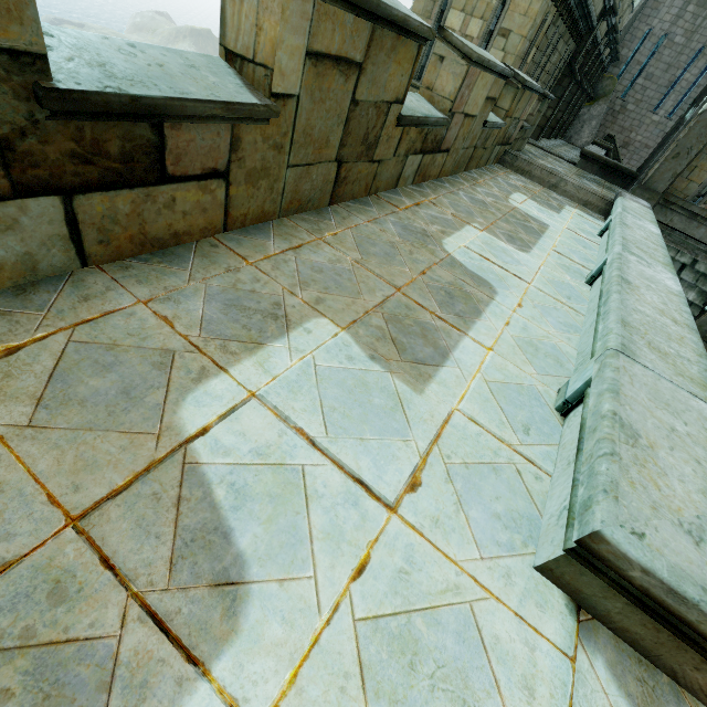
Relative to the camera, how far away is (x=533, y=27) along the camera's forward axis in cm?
934

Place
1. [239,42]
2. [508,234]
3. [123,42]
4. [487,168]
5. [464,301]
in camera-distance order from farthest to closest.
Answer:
1. [487,168]
2. [508,234]
3. [464,301]
4. [239,42]
5. [123,42]

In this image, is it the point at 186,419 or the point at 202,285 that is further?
the point at 202,285

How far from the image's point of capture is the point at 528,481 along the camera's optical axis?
7.15 feet

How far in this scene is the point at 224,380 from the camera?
6.61ft

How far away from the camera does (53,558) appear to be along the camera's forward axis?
1.25m

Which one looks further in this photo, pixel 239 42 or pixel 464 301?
pixel 464 301

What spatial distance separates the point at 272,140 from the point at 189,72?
0.72 metres

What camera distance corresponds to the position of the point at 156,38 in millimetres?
73750

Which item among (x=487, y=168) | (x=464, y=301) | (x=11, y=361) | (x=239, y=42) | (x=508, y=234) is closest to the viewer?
(x=11, y=361)

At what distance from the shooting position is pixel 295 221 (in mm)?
3662

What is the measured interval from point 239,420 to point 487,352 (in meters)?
2.15

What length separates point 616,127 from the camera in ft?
81.7

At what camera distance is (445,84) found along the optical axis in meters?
5.21

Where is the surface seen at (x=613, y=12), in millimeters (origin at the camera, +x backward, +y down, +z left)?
(-13289, -12811, -9780)

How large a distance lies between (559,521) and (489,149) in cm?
900

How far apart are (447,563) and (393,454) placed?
0.58 meters

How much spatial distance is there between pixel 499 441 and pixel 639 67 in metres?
33.5

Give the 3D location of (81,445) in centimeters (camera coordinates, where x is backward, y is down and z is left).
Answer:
(-155, 40, 119)

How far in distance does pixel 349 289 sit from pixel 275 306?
0.74m

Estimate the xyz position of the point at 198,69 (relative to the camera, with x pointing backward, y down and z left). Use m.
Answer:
(-2.45, -1.97, 1.08)

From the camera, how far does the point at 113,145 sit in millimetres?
2018

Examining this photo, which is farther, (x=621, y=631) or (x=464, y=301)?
(x=464, y=301)
